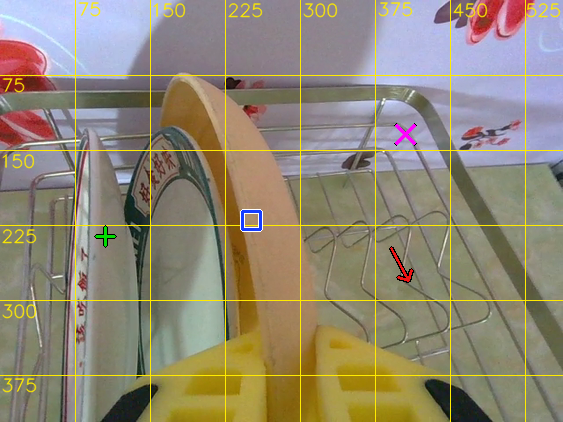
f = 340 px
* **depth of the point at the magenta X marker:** 32.2 cm
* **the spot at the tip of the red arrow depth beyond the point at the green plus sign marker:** 21.2 cm
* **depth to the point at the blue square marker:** 7.8 cm
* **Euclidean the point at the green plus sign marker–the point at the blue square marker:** 5.4 cm
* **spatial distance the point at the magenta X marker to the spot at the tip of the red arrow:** 13.7 cm
